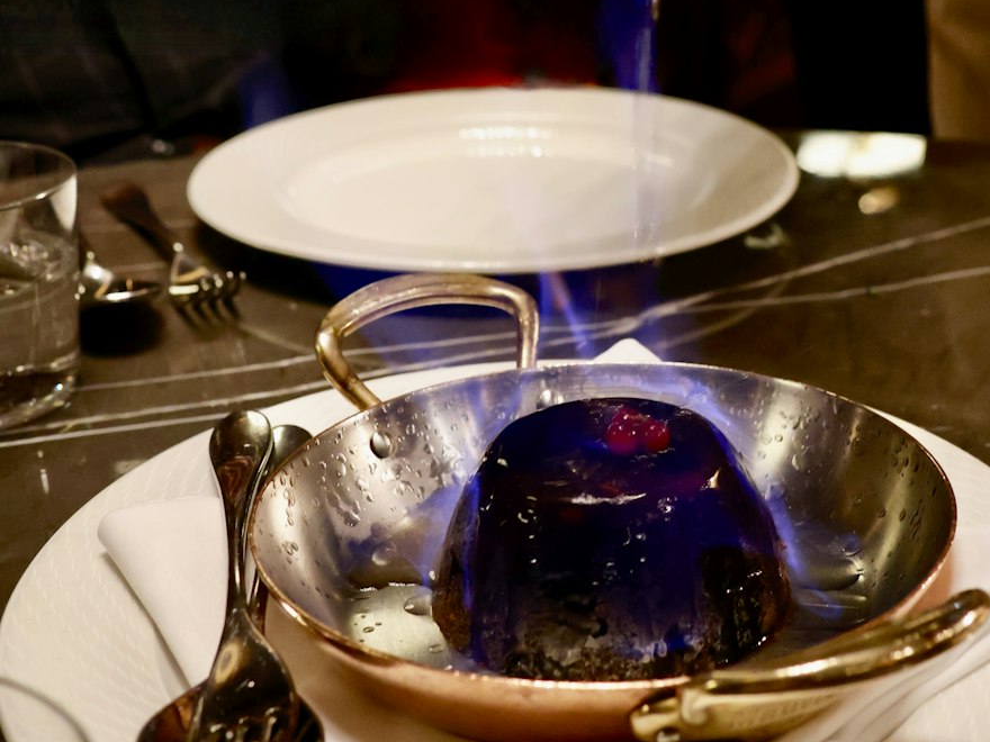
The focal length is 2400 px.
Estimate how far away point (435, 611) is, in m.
0.615
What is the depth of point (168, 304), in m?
0.903
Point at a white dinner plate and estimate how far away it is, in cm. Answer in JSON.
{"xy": [496, 178], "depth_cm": 108.5}
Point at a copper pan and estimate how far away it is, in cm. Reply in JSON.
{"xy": [432, 451], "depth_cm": 67.1}
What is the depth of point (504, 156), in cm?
111.5
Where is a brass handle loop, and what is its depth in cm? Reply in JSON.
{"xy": [419, 297], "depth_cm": 73.9}
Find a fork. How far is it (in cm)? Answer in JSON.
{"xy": [181, 262], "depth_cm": 92.9}
